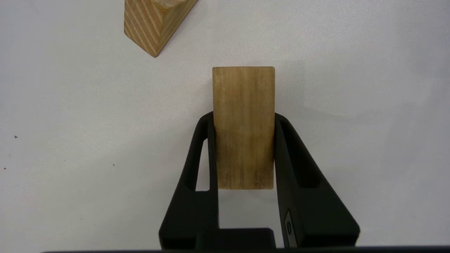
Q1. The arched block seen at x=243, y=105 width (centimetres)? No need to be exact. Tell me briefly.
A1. I'd put it at 3 cm.

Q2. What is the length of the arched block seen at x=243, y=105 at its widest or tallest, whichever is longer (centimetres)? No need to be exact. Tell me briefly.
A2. It measures roughly 6 cm.

